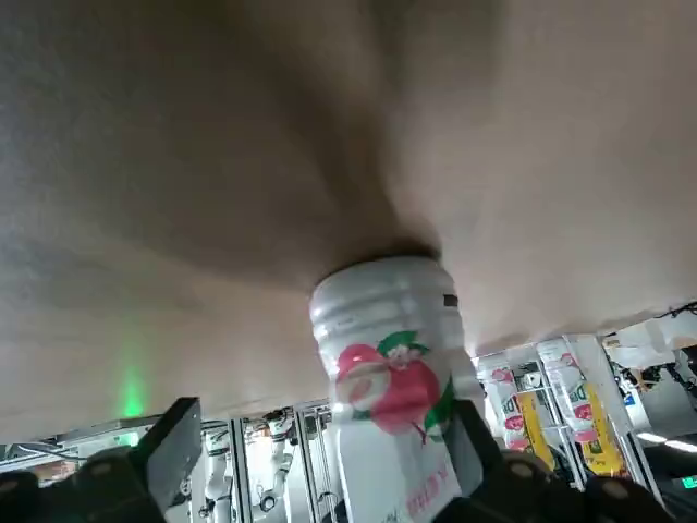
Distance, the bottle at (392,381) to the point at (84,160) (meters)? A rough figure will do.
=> 0.12 m
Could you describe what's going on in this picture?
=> The view looks upside down, with a plain, shadowed surface filling the upper part and a bottle with a pink fruit picture on its label touching it. Dark gripper fingers reach in from the lower edge on either side of the bottle. Behind them are metal frames, white robot arms and more packaged items with pink and yellow on them.
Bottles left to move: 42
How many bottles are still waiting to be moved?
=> 42 bottles.
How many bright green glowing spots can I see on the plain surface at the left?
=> Just one.
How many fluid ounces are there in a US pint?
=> There are 16 US fluid ounces in a US pint.
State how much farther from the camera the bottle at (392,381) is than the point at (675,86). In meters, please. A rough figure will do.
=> 0.06 m
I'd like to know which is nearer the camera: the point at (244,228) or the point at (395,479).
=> the point at (244,228)
